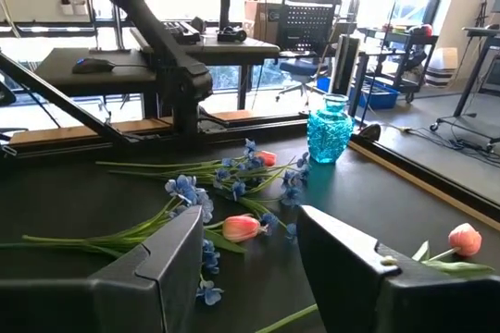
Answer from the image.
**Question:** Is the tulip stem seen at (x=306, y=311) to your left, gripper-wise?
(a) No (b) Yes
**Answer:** (a) No

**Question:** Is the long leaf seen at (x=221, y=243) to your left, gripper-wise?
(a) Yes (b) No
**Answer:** (a) Yes

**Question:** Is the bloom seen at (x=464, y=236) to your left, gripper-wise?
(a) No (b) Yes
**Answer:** (a) No

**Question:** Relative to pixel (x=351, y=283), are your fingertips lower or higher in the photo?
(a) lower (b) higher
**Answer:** (b) higher

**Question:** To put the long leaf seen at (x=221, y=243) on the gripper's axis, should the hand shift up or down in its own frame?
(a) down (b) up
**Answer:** (a) down

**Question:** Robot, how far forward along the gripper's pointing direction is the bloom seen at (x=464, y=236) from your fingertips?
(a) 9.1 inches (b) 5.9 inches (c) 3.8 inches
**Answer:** (a) 9.1 inches

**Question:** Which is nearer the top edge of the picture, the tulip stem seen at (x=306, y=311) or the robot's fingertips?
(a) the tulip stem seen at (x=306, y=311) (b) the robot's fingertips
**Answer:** (b) the robot's fingertips

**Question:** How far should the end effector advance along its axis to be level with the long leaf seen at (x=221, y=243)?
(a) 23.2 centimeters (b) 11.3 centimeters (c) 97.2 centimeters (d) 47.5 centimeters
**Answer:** (a) 23.2 centimeters

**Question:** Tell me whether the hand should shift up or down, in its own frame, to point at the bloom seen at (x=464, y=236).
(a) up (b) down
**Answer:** (b) down

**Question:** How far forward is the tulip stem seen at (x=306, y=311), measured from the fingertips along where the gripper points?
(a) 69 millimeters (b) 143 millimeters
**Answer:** (b) 143 millimeters

